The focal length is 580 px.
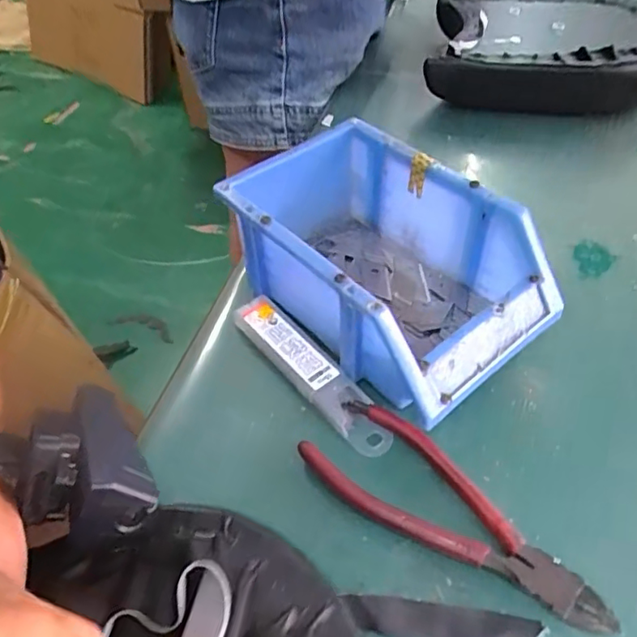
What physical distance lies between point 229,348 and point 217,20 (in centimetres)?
34.6

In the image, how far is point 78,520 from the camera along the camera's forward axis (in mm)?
226

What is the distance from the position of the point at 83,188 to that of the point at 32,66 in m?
0.855

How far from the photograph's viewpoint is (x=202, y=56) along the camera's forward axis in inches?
22.74

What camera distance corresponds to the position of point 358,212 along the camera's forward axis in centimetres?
43.2

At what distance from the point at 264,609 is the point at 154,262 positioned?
137.0cm

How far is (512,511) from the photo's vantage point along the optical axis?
28.9cm

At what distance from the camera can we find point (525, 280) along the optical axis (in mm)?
332

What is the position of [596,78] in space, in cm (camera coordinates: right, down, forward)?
(23.4, -20.3, 49.2)

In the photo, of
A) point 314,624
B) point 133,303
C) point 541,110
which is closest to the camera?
point 314,624

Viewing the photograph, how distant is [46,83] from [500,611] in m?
2.452

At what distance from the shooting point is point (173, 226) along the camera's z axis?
1.579 meters

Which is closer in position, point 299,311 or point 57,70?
point 299,311

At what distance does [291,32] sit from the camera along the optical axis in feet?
1.780

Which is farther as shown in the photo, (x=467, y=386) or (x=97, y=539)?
(x=467, y=386)

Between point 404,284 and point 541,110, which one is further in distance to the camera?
point 541,110

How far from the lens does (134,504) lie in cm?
22.5

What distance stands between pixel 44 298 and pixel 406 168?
1.922ft

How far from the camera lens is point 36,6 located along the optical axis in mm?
2176

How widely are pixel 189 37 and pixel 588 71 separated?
15.25 inches

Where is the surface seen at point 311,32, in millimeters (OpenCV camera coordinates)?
(-6, -264, 537)

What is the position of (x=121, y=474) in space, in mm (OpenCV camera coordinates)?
(-77, 61, 227)

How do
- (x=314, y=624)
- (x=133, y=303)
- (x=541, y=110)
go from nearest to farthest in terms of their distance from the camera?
(x=314, y=624), (x=541, y=110), (x=133, y=303)
